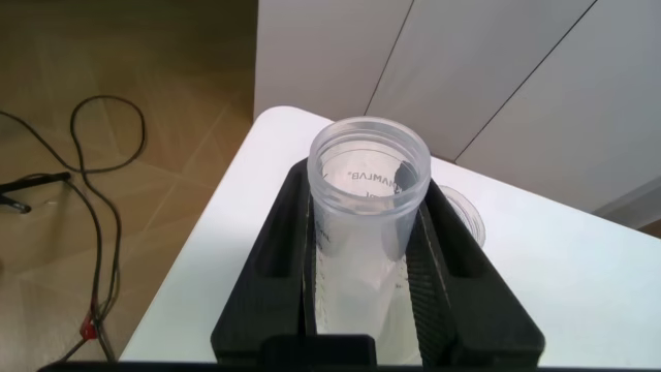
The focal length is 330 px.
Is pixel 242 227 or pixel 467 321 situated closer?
pixel 467 321

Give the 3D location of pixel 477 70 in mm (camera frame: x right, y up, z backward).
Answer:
(450, 334, -973)

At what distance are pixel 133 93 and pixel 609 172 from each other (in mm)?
1528

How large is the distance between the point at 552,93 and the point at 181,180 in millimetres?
1132

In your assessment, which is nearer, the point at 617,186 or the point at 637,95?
the point at 637,95

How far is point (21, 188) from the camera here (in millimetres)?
930

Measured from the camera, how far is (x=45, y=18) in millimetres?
1360

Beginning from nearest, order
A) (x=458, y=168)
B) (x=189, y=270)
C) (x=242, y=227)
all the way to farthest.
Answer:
(x=189, y=270) < (x=242, y=227) < (x=458, y=168)

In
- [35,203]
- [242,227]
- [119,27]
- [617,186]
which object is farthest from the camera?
[119,27]

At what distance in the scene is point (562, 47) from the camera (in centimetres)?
85.7

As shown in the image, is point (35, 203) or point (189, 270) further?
point (35, 203)

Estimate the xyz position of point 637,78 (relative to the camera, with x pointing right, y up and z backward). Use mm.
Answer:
(713, 242, -752)

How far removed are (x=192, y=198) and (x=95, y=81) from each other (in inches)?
25.26

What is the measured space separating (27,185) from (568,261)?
1235 millimetres

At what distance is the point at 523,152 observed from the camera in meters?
1.043

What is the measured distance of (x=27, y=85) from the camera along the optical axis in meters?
1.172

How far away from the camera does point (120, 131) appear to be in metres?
1.138

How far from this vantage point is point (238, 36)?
59.59 inches

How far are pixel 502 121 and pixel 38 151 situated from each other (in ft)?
4.870

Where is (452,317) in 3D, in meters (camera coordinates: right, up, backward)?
(0.027, -0.028, -0.069)

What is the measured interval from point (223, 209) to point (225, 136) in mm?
1027

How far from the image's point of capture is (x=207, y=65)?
1.382 metres

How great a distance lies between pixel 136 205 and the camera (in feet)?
3.321
